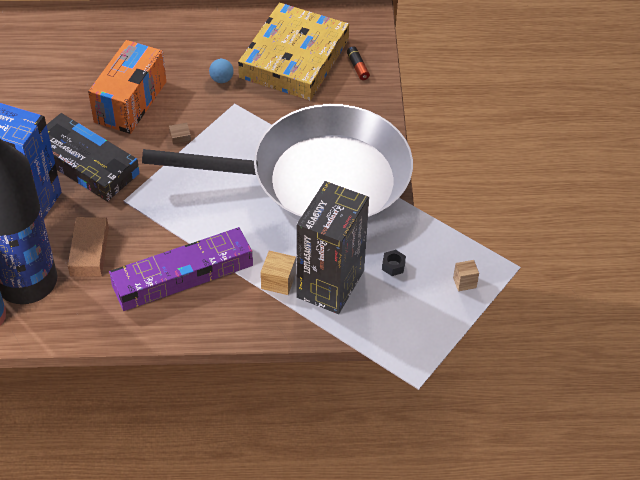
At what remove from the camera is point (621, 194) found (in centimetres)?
297.8

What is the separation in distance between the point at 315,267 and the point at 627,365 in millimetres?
1214

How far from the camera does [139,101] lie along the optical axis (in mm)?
1956

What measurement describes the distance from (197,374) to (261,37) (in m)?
0.874

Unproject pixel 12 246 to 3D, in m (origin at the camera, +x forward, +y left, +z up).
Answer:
(1.653, 0.410, -0.009)

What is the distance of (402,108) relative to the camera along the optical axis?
2.008 meters

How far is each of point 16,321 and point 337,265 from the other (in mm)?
462

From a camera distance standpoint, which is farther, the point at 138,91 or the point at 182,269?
the point at 138,91

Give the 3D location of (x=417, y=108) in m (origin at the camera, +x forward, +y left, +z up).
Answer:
(3.149, -0.248, 0.334)

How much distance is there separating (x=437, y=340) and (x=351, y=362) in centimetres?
95.8

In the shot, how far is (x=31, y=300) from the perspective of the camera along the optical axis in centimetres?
175.1

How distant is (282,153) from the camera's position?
6.336 ft

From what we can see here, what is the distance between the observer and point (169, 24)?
83.68 inches

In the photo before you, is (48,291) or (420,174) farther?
(420,174)

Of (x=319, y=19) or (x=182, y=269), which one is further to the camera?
(x=319, y=19)

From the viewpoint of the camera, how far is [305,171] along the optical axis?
191.0 cm

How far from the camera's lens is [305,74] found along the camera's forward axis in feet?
6.559
